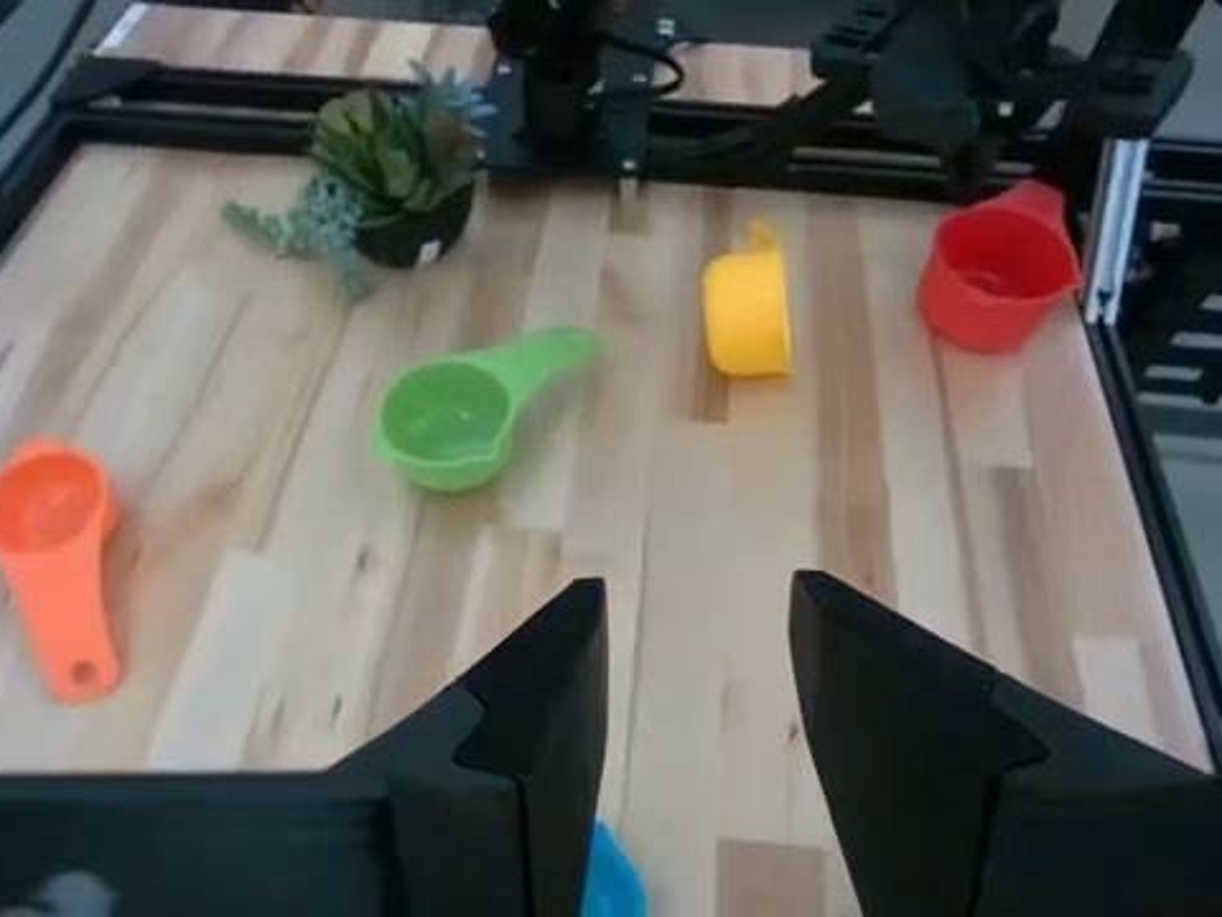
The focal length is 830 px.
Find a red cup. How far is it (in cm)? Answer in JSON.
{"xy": [1001, 268], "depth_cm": 52.7}
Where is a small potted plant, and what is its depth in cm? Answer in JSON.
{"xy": [385, 205], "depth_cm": 49.0}
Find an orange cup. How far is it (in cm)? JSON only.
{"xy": [44, 513], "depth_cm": 42.4}
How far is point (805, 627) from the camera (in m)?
0.098
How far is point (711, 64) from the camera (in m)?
0.697
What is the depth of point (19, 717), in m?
0.386
